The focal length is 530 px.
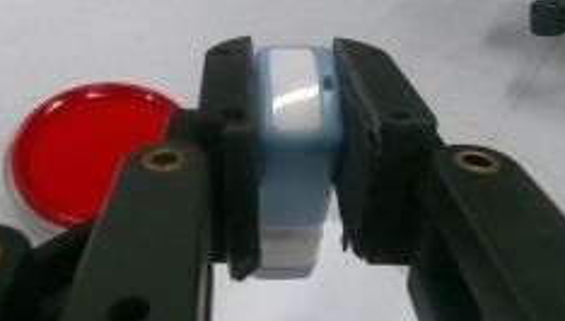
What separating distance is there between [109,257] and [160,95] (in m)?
0.18

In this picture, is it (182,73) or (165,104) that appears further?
(182,73)

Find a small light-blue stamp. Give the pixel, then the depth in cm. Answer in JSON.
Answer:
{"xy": [295, 160], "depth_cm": 9.9}

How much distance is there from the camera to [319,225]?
113 mm

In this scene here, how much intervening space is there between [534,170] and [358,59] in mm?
206

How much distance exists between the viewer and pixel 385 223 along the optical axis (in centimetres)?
9.1

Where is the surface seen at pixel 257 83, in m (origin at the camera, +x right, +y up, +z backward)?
(-0.005, 0.015, -0.102)

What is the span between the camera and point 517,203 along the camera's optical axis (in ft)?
0.23

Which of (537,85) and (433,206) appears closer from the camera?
(433,206)

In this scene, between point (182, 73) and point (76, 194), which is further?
point (182, 73)

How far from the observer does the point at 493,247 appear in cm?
6.3

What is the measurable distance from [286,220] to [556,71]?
290 millimetres

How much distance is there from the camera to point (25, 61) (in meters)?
0.25

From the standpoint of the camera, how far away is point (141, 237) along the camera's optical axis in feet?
0.20

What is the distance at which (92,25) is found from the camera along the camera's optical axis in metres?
0.27

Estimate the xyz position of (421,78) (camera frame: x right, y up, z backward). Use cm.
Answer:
(7.9, 4.7, -30.2)

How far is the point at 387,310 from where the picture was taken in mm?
206

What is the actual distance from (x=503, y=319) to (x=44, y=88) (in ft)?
0.76
